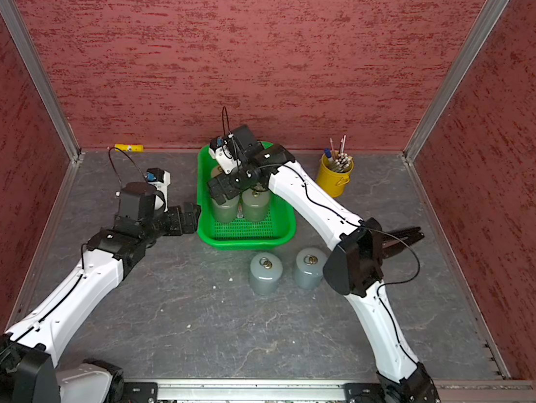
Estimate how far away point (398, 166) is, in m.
1.206
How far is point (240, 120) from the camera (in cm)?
117.2
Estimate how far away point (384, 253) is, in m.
0.967
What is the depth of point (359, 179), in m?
1.165
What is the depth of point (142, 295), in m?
0.911
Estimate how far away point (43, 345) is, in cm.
42.4
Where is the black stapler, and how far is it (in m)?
(406, 236), 0.998 m
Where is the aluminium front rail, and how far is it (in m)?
(209, 400), 0.768 m
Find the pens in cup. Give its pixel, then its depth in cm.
(340, 162), 97.7 cm
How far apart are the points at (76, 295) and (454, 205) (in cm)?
104.8
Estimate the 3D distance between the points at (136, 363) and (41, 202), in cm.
56.4
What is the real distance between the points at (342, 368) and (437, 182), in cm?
67.2
